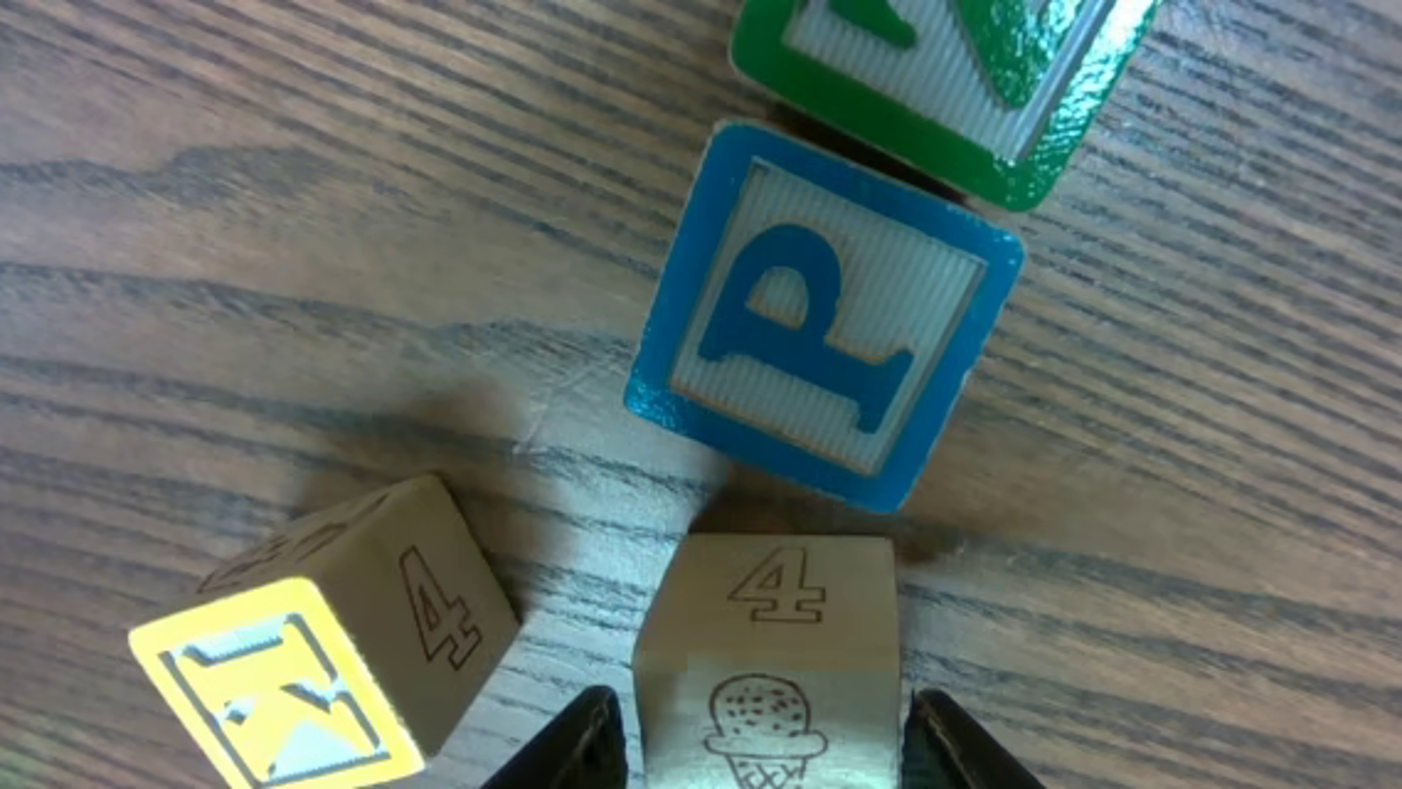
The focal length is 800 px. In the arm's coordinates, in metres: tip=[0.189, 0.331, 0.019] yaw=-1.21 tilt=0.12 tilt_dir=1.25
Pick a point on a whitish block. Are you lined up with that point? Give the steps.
Whitish block: at (769, 637)
Where the gripper would land: (757, 734)
Offset right in the picture: about 0.001 m
Offset up in the picture: about 0.014 m
Picture right, in the arm's axes = (cos(yaw), sin(yaw)) = (cos(-1.21), sin(-1.21)) = (0.353, -0.936)
Picture up, in the arm's axes = (-sin(yaw), cos(yaw)) = (0.936, 0.353)
Move = offset right * picture right + offset up * picture up = 0.001 * (0.353, -0.936) + 0.014 * (0.936, 0.353) = (0.013, 0.004) m
New position = tip + move = (0.189, 0.331) + (0.013, 0.004) = (0.202, 0.335) m
Distance to move = sqrt(0.013^2 + 0.004^2) = 0.014 m
Lined up (within 0.02 m)? 0.014 < 0.02, so yes
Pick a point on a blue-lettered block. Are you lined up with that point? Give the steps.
Blue-lettered block: at (834, 287)
Where the gripper would land: (757, 734)
Offset right in the picture: about 0.007 m
Offset up in the picture: about 0.054 m
Picture right, in the arm's axes = (cos(yaw), sin(yaw)) = (cos(-1.21), sin(-1.21)) = (0.353, -0.936)
Picture up, in the arm's axes = (-sin(yaw), cos(yaw)) = (0.936, 0.353)
Move = offset right * picture right + offset up * picture up = 0.007 * (0.353, -0.936) + 0.054 * (0.936, 0.353) = (0.053, 0.013) m
New position = tip + move = (0.189, 0.331) + (0.053, 0.013) = (0.242, 0.344) m
Distance to move = sqrt(0.053^2 + 0.013^2) = 0.055 m
Lined up (within 0.02 m)? 0.055 >= 0.02, so no
